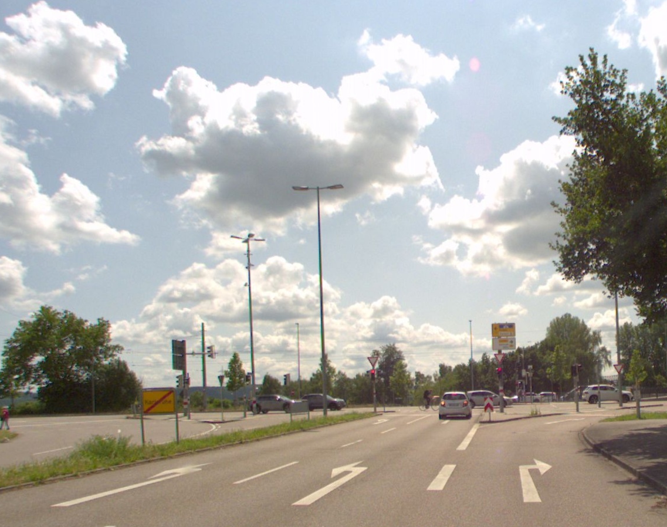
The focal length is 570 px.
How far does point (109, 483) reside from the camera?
10758mm

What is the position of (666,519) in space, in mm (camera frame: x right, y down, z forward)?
(3717, 2782, 5403)

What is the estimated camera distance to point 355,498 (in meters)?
7.88

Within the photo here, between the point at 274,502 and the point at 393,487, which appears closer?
the point at 274,502

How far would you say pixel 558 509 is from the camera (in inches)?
247

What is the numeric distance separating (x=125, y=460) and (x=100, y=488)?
3.62 metres

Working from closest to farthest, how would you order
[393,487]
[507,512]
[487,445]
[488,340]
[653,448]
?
1. [507,512]
2. [393,487]
3. [653,448]
4. [487,445]
5. [488,340]

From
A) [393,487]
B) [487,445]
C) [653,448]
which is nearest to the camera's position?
[393,487]

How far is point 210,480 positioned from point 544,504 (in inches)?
240

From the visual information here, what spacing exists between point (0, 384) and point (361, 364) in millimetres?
66977

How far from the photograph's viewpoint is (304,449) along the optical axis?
615 inches

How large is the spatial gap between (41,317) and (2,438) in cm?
5926

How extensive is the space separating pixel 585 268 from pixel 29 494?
46.6 feet

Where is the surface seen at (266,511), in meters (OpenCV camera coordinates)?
(-0.87, 3.11, 7.35)

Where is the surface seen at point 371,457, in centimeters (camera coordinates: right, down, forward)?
(81, 430, 1275)

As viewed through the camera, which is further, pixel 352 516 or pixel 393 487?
pixel 393 487

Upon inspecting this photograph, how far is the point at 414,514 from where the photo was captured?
6.53 m

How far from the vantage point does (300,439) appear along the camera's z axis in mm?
19020

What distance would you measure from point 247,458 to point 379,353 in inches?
1113

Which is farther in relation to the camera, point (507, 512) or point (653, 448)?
point (653, 448)

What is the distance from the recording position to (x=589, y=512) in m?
6.11

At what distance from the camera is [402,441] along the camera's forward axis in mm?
17083

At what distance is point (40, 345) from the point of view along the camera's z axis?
85.8 metres
